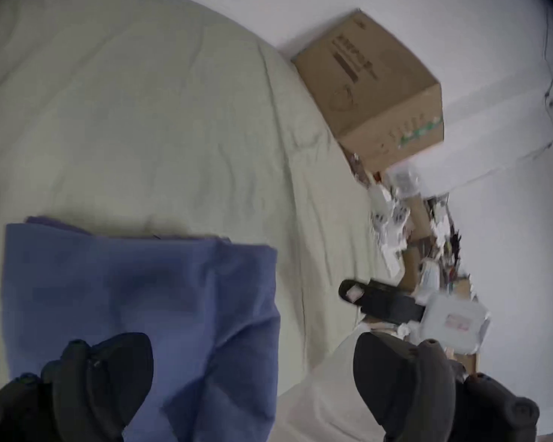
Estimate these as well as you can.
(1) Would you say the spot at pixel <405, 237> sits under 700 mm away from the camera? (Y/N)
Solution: N.
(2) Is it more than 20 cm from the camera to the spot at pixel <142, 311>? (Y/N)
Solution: N.
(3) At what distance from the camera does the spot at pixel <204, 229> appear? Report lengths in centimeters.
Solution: 22.0 cm.
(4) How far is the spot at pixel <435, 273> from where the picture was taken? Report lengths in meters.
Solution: 0.239 m.
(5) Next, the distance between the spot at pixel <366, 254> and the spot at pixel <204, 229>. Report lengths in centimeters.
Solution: 50.1 cm.
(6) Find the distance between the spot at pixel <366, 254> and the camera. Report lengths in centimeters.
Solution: 57.9 cm.
